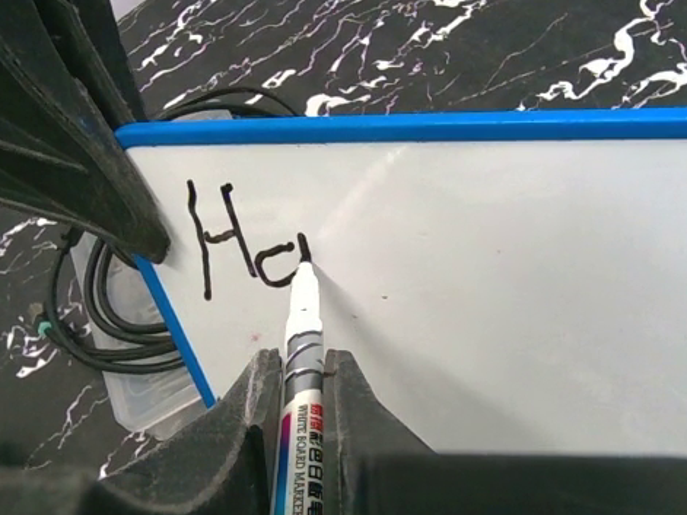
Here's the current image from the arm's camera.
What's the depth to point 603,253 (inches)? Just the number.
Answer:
6.4
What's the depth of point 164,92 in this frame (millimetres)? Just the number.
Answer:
537
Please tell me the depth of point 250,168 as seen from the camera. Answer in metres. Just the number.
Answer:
0.180
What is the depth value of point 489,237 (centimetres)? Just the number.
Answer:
17.0
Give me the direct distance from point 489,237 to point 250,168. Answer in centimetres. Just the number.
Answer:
6.9
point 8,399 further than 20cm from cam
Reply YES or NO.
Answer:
YES
